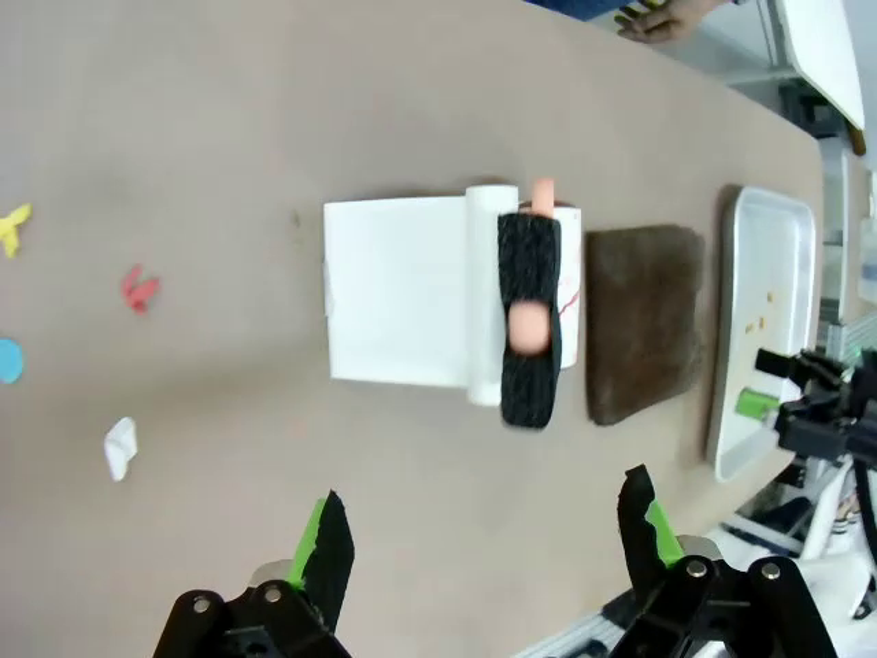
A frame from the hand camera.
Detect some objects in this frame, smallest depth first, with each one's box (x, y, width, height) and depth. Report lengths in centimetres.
blue round disc: [0, 339, 23, 45], 19.8 cm
red plastic piece: [122, 265, 37, 49], 23.2 cm
white plastic piece: [104, 417, 33, 66], 23.7 cm
brown cloth: [585, 225, 119, 200], 43.3 cm
white tray: [708, 186, 107, 295], 57.9 cm
white plastic piece: [800, 461, 52, 100], 161.8 cm

